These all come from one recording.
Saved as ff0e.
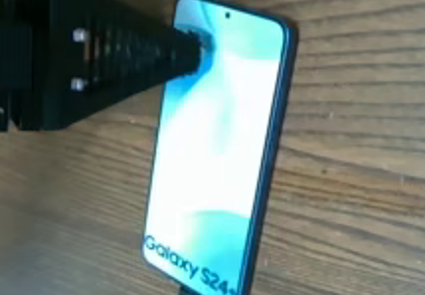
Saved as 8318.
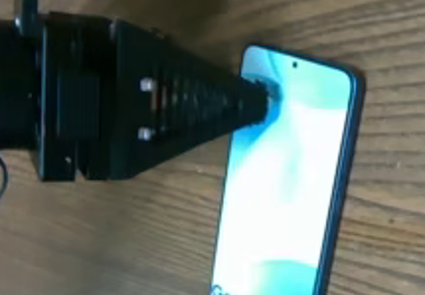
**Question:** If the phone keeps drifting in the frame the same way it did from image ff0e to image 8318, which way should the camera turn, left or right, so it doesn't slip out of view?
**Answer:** right

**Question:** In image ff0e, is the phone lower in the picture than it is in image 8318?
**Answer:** no

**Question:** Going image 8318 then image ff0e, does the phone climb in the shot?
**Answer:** yes

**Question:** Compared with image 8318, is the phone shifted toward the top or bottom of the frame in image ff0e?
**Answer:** top

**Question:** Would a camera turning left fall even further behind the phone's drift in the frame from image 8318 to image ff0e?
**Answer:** no

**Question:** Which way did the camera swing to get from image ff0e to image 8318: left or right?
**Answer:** left

